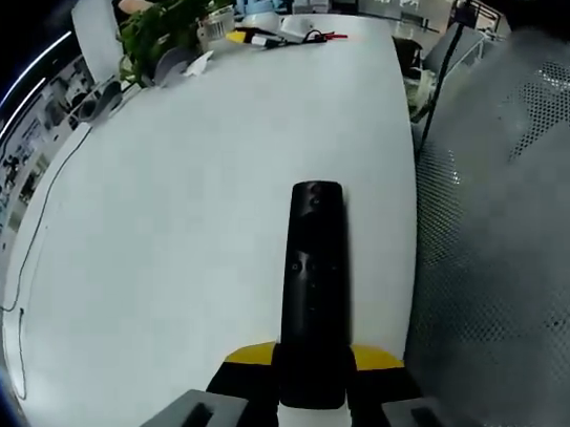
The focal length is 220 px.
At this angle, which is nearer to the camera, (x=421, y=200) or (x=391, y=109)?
(x=421, y=200)

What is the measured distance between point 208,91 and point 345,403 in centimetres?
42.2

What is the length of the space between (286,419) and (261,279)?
0.302 feet

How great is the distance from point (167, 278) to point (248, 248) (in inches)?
2.73

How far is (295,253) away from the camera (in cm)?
12.3

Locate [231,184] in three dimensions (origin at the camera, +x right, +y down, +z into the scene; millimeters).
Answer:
(-46, -25, 185)

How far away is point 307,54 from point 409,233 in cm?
42.3

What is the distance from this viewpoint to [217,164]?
8.00 inches

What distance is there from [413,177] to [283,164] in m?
0.11

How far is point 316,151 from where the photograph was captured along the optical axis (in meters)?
0.19

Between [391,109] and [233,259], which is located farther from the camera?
[391,109]

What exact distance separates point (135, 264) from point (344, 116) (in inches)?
9.99

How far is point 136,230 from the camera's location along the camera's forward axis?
0.582 ft

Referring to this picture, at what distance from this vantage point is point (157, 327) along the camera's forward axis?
127 mm

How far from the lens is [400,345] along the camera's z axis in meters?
0.10

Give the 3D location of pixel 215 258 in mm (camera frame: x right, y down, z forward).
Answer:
(-50, 31, 150)

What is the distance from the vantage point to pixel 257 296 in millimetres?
132

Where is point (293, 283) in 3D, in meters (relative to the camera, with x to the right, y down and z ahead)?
(0.004, 0.038, 0.116)

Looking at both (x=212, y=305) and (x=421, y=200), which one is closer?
(x=212, y=305)

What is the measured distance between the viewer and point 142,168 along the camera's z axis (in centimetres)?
22.9

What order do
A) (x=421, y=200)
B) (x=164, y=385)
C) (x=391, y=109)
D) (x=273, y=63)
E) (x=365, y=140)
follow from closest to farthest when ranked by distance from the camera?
(x=164, y=385) < (x=421, y=200) < (x=365, y=140) < (x=391, y=109) < (x=273, y=63)

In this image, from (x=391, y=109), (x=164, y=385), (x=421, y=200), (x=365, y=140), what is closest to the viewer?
(x=164, y=385)

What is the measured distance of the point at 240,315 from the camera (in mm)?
127
